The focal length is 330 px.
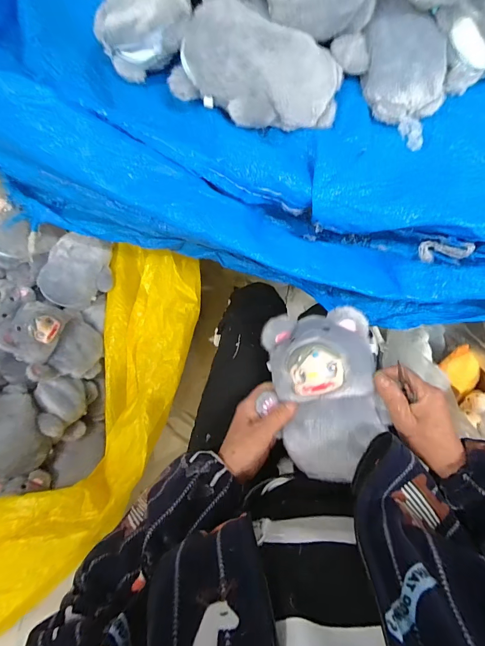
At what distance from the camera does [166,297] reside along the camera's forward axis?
69.7cm

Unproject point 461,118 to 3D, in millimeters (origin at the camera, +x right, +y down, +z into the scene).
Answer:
(284, -266, 417)

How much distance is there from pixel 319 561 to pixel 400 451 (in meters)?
0.124

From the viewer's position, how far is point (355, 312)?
382 millimetres

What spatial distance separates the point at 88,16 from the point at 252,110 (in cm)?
30.9

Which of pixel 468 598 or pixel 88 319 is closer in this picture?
pixel 468 598

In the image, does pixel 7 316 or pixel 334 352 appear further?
pixel 7 316

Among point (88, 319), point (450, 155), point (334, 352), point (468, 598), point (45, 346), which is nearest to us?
point (468, 598)

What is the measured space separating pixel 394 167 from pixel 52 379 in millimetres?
726

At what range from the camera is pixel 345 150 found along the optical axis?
1.274 feet

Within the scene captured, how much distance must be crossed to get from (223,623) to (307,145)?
1.518ft

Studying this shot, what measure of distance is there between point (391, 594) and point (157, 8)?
0.597 metres

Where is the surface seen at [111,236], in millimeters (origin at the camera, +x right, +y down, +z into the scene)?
(-233, -155, 587)

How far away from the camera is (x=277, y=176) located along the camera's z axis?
15.07 inches

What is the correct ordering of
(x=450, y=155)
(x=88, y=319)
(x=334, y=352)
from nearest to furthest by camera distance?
(x=334, y=352), (x=450, y=155), (x=88, y=319)

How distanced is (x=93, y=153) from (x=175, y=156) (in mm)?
91

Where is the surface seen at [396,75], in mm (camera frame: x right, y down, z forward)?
(180, -291, 376)

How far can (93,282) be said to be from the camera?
0.761 meters

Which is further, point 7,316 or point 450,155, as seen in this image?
point 7,316

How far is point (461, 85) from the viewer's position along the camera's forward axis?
1.366 feet

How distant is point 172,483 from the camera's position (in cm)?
37.1

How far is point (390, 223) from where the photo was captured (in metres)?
0.376

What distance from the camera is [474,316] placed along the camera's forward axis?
0.395 metres
